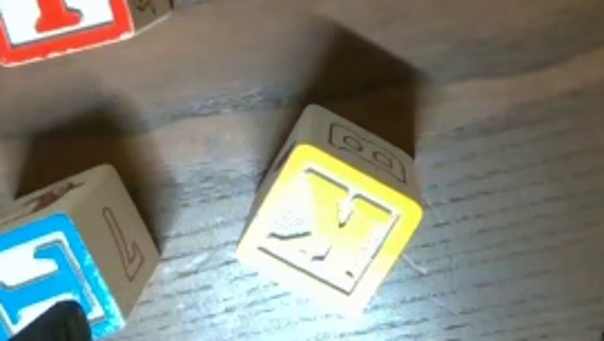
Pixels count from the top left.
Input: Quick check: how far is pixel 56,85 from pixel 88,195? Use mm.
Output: That's roughly 31 millimeters.
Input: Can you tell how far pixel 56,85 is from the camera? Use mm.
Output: Estimated at 180 millimeters.
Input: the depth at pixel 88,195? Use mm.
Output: Its depth is about 169 millimeters.
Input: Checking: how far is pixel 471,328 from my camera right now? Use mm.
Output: Depth: 195 millimeters.
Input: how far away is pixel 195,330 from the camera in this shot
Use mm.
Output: Somewhere near 201 millimeters.
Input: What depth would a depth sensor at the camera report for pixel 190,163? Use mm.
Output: The camera is 184 millimeters from pixel 190,163.
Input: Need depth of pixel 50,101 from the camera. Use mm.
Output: It's 181 millimeters away.
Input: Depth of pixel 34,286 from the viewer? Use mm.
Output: That's 164 millimeters.
